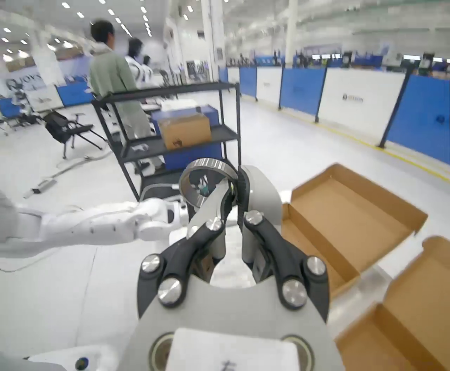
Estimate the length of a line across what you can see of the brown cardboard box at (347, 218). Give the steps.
True size: about 32.1 cm
Endpoints: (314, 177), (380, 258)
Size in pixels = sqrt((380 - 314)^2 + (258 - 177)^2) = 104 px
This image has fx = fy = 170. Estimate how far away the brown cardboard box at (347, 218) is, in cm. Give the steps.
Distance from the camera = focal length * true size / size in pixels = 170 * 32.1 / 104 = 52.5 cm
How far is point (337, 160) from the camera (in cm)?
239.0
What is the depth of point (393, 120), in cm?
238.4
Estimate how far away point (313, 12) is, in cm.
389.0
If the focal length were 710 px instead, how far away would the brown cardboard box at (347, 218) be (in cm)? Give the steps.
Distance from the camera = focal length * true size / size in pixels = 710 * 32.1 / 104 = 219.1 cm
